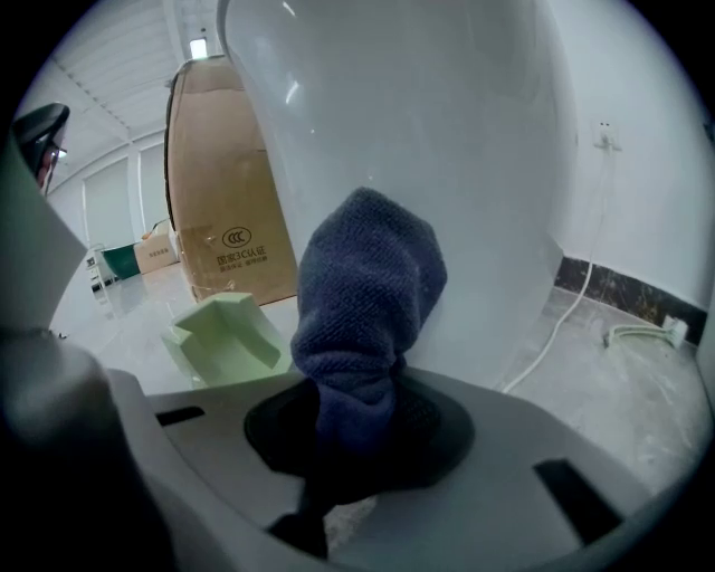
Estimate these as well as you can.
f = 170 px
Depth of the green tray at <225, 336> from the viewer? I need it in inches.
6.6 in
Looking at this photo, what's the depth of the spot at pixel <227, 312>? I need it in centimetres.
16.3 cm
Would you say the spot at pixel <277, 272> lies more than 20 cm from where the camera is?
Yes
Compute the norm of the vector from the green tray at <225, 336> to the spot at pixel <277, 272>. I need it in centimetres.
23.7 cm
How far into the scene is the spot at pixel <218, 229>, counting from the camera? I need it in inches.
11.3 in
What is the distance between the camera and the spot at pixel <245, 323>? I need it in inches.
6.4 in
